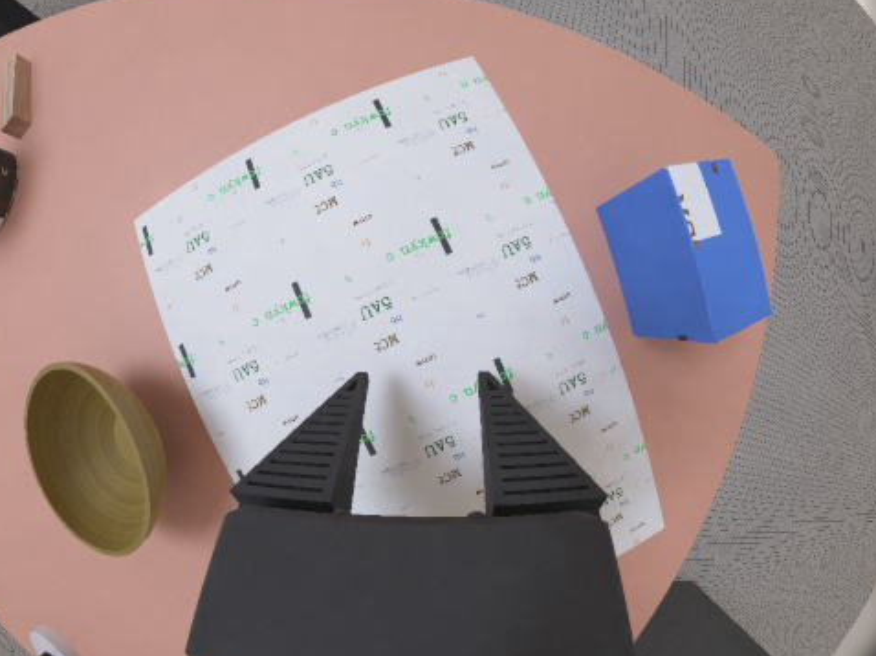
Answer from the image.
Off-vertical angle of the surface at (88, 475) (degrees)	37
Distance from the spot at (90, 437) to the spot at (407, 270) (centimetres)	21.0
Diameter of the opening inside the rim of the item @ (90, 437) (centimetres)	9.4
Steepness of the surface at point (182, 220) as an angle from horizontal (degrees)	0
